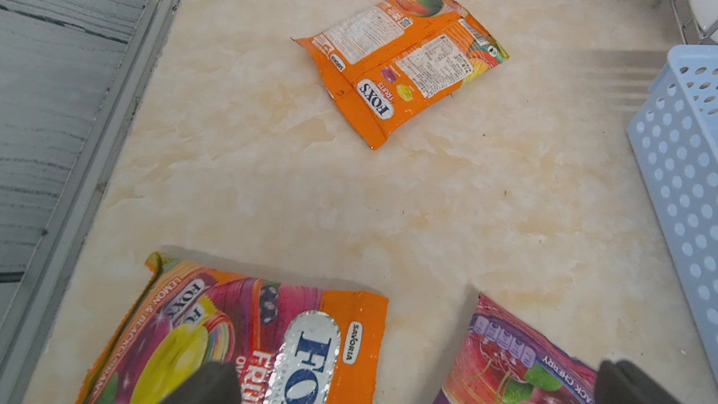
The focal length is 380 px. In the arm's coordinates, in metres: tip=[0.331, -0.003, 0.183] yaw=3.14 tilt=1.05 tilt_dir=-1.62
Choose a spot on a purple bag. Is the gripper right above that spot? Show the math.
Purple bag: pixel (509, 396)
Where the gripper would land: (386, 401)
Offset right in the picture ≈ 0.072 m
Offset up in the picture ≈ 0.001 m
Picture right, in the arm's axes = (cos(yaw), sin(yaw)) = (cos(3.14), sin(3.14)) = (-1.000, 0.002)
Picture up, in the arm's axes = (-sin(yaw), cos(yaw)) = (-0.002, -1.000)
Move = offset right × picture right + offset up × picture up = 0.072 × (-1.000, 0.002) + 0.001 × (-0.002, -1.000) = (-0.072, -0.001) m
Target = tip + move = (0.331, -0.003) + (-0.072, -0.001) = (0.259, -0.004) m
Length of the move = √((-0.072)² + (-0.001)²) = 0.072 m
Lined up (within 0.02 m)? 0.072 ≥ 0.02, so no
